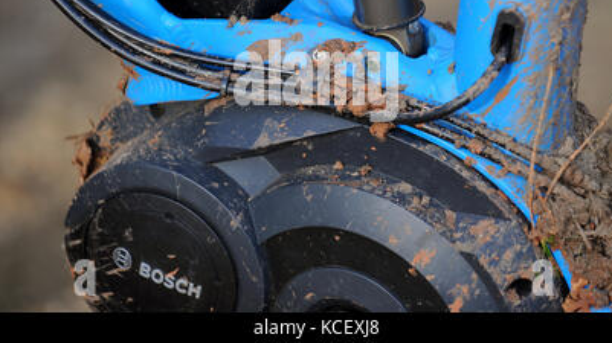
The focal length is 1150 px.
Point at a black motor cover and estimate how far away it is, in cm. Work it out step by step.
Location: (290, 217)
Edge pixels: (75, 198), (537, 253)
Size in pixels = √((537 − 75)² + (253 − 198)²) = 465 px
True size ≈ 21.3 cm
Depth = focal length × true size ÷ size in pixels = 1150 × 21.3 ÷ 465 = 52.7 cm
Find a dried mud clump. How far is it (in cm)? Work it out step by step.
Location: (92, 153)
Edge pixels: (80, 180), (103, 131)
Size in pixels = √((103 − 80)² + (180 − 131)²) = 54 px
True size ≈ 2.8 cm
Depth = focal length × true size ÷ size in pixels = 1150 × 2.8 ÷ 54 = 59.6 cm
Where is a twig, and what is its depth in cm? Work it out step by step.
Location: (536, 142)
Edge pixels: (533, 226), (551, 64)
Size in pixels = √((551 − 533)² + (226 − 64)²) = 163 px
True size ≈ 6.8 cm
Depth = focal length × true size ÷ size in pixels = 1150 × 6.8 ÷ 163 = 48.0 cm
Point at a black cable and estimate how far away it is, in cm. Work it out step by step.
Location: (463, 96)
Edge pixels: (400, 124), (508, 57)
Size in pixels = √((508 − 400)² + (124 − 57)²) = 127 px
True size ≈ 5.2 cm
Depth = focal length × true size ÷ size in pixels = 1150 × 5.2 ÷ 127 = 47.1 cm
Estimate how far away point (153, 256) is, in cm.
55.6
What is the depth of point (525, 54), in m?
0.471
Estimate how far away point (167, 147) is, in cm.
54.7
